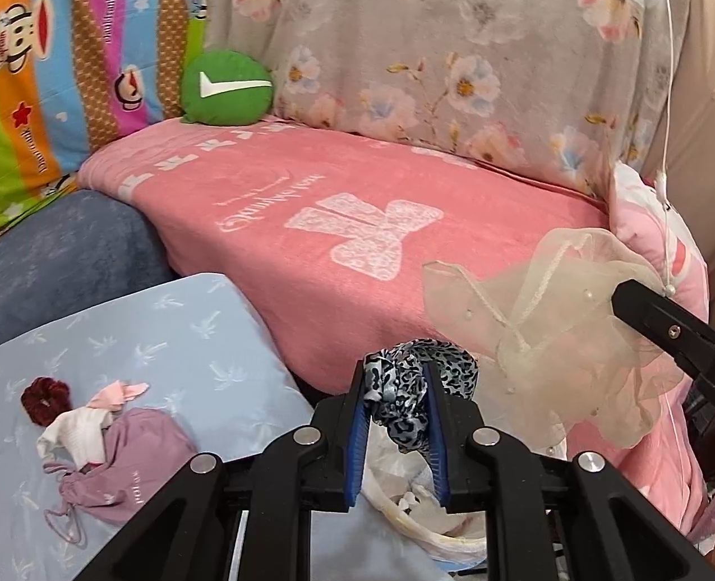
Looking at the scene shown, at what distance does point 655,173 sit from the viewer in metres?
0.63

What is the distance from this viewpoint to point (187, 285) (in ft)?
1.64

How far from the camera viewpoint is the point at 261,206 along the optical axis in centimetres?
61.4

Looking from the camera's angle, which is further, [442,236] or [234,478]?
[442,236]

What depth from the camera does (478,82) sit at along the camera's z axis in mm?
772

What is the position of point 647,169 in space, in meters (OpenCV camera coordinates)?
(0.769, -0.329, 0.639)

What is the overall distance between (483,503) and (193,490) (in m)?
0.06

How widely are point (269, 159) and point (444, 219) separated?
0.47 meters

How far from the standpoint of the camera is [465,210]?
0.69 meters

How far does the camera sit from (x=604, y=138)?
0.68 meters

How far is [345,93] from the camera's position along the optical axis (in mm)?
991

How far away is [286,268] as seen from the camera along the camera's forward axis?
507 mm

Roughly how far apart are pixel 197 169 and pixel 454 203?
0.61 meters

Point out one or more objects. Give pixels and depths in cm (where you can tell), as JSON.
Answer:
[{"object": "mauve drawstring pouch", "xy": [128, 460], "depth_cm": 25.0}, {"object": "dark red scrunchie", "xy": [43, 397]}, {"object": "white tick", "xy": [225, 86], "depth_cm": 99.7}, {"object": "light blue pillow", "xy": [178, 341], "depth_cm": 41.4}, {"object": "leopard-print satin scrunchie", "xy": [419, 381], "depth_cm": 11.1}, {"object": "white basket", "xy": [430, 527], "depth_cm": 25.9}]

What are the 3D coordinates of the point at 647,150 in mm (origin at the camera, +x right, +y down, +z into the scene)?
(754, -374, 613)

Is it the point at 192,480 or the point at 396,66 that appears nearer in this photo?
the point at 192,480

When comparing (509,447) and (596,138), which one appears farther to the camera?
(596,138)

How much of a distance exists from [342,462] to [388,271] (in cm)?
43.7
